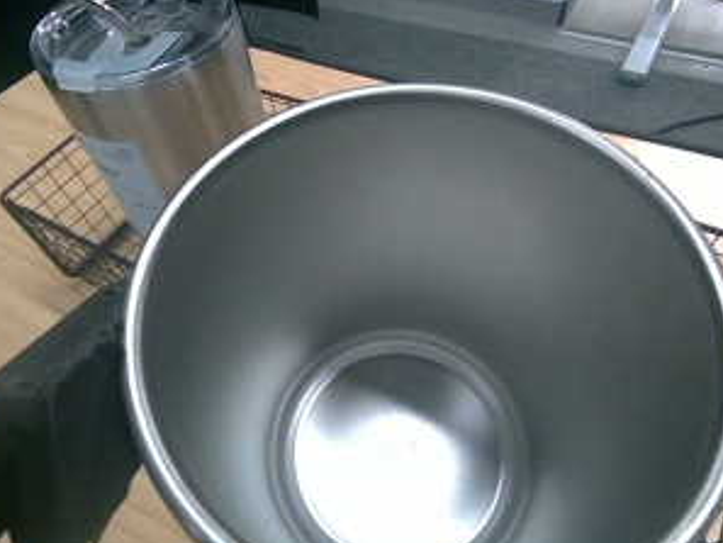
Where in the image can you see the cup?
(424, 339)

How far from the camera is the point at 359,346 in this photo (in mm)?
117

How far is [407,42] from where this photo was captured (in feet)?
5.48

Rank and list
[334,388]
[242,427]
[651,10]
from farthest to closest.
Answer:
[651,10] > [334,388] > [242,427]

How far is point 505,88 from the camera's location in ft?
4.88

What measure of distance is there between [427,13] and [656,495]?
75.90 inches

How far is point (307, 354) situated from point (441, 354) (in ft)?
0.10

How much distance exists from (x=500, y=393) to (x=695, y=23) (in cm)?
195.7

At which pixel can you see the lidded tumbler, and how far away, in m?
[154,84], 0.207 m

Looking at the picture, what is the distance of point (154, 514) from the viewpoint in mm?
262

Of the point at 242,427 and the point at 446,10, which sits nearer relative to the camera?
the point at 242,427

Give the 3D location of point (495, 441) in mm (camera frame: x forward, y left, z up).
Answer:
(106, -27, -34)

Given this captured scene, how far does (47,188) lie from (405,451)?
41.8 cm

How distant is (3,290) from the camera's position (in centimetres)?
35.8

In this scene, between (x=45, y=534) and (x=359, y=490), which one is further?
(x=359, y=490)

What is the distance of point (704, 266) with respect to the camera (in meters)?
0.07

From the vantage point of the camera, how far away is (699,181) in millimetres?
363

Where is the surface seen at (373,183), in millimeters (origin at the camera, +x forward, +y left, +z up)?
(94, -2, 16)

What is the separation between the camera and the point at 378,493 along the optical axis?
0.10 m
